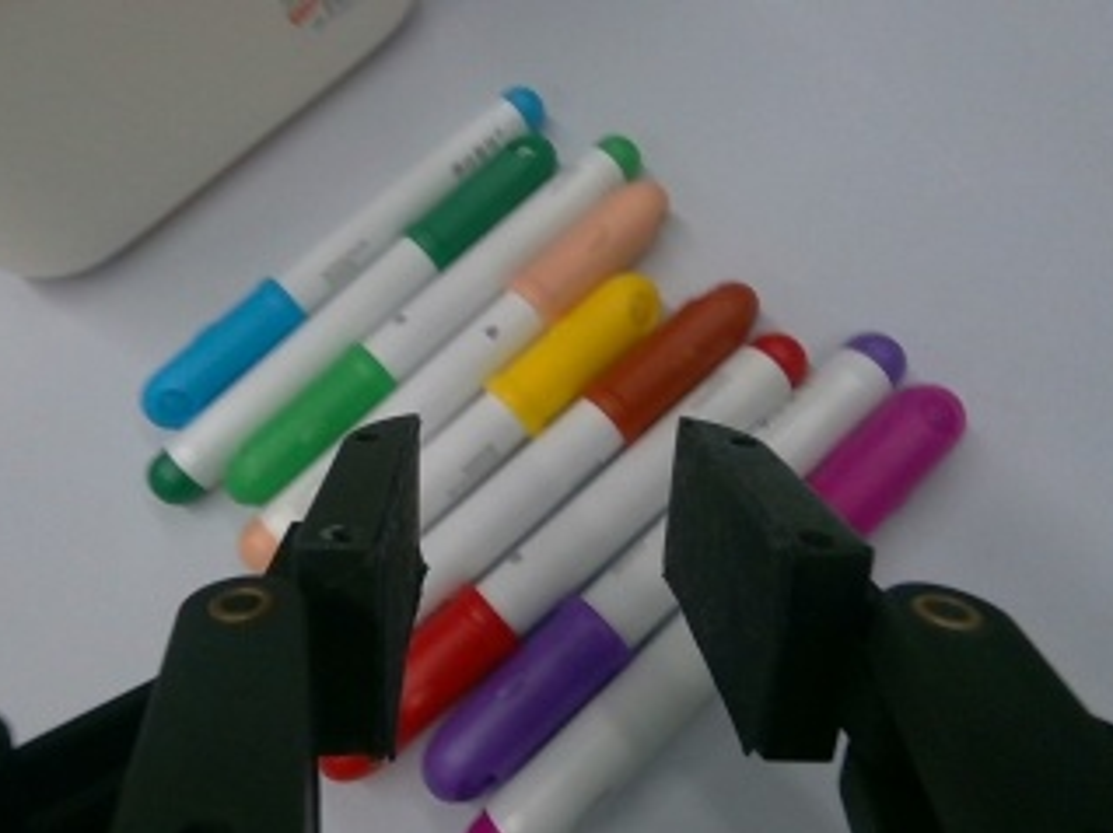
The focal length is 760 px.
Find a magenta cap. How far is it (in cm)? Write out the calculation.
Pixel: (876, 463)
Edge pixels: (862, 421), (919, 478)
Apparent size = sqrt((919 - 862)^2 + (478 - 421)^2) = 81 px
Actual size ≈ 1.6 cm
Depth = focal length * actual size / apparent size = 760 * 1.6 / 81 = 15.0 cm
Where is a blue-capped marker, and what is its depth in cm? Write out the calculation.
Pixel: (239, 341)
Edge pixels: (148, 415), (534, 91)
Apparent size = sqrt((534 - 148)^2 + (415 - 91)^2) = 504 px
Actual size ≈ 13.6 cm
Depth = focal length * actual size / apparent size = 760 * 13.6 / 504 = 20.5 cm
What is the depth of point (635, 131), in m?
0.217
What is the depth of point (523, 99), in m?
0.211
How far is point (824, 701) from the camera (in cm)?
7.4
